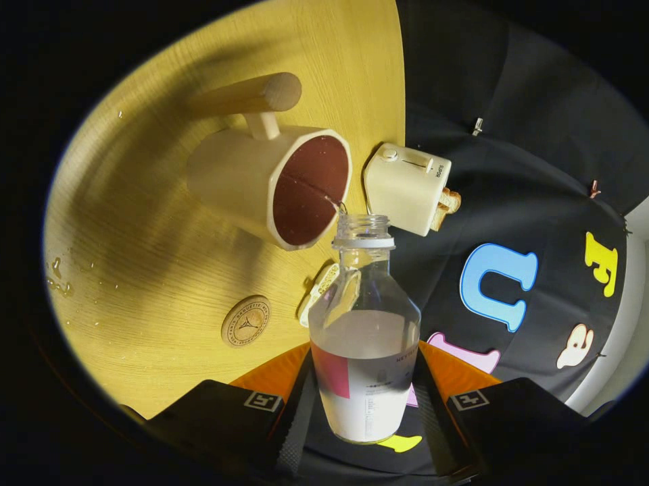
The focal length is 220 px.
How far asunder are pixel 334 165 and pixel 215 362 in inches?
11.11

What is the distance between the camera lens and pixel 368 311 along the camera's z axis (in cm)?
9.5

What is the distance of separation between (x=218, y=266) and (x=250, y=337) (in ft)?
0.462

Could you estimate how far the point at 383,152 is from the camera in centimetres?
39.4

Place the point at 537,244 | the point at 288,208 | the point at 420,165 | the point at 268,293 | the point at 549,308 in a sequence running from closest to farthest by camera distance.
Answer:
the point at 288,208, the point at 268,293, the point at 420,165, the point at 549,308, the point at 537,244

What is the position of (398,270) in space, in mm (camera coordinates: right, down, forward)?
(232, 99, 666)

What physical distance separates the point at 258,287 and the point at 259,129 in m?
0.225

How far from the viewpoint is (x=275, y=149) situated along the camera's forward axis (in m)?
0.087

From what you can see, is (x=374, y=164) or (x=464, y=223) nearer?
(x=374, y=164)

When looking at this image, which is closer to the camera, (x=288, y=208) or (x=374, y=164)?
(x=288, y=208)

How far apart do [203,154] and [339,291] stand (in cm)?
12.5

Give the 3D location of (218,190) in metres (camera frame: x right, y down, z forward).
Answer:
(-0.058, -0.032, 0.106)

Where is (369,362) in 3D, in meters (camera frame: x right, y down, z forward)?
(0.018, 0.063, 0.087)

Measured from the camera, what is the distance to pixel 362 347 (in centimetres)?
8.9

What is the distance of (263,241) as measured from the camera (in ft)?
0.826

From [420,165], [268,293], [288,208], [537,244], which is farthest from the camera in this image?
[537,244]

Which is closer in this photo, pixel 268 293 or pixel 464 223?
pixel 268 293

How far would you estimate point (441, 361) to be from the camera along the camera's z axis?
9.2 centimetres

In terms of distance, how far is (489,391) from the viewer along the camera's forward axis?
0.050 meters

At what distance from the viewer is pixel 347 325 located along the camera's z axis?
9.5cm

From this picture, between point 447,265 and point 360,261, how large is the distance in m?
0.642

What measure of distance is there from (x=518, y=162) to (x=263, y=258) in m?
1.101

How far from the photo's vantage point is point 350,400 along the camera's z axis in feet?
0.298
